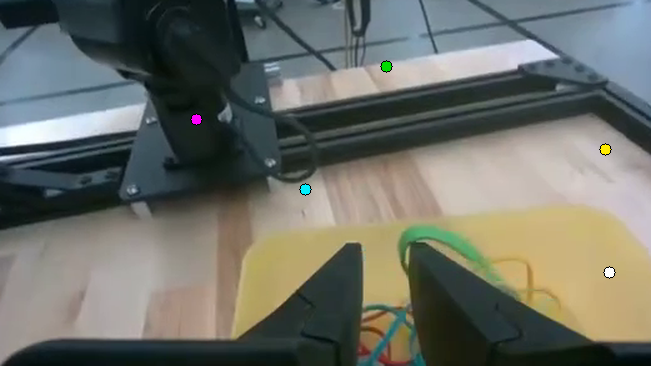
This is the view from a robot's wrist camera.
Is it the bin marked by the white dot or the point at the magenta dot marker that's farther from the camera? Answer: point at the magenta dot marker
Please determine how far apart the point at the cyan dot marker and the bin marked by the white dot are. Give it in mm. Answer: 213
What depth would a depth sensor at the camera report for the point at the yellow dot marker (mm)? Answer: 331
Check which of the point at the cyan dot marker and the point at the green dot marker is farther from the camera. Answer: point at the green dot marker
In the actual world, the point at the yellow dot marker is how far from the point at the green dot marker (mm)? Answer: 251
